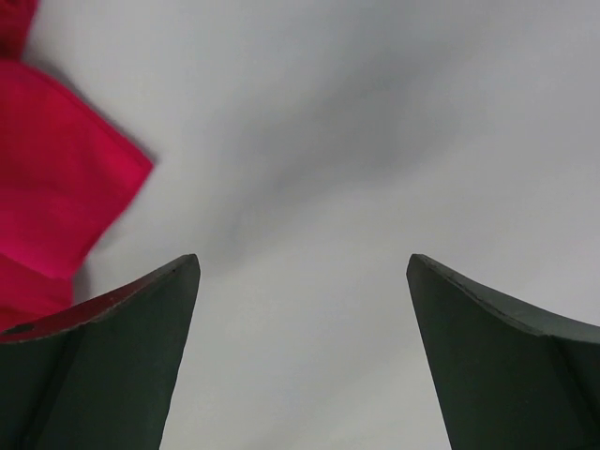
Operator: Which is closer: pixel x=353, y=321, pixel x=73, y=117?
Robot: pixel x=73, y=117
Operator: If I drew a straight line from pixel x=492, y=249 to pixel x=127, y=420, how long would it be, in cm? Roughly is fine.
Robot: 24 centimetres
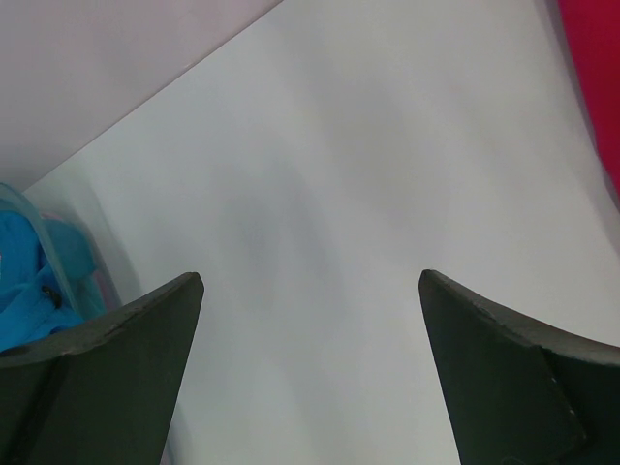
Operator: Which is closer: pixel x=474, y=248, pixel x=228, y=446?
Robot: pixel x=474, y=248
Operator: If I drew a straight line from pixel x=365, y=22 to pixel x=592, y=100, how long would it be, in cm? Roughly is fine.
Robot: 17 centimetres
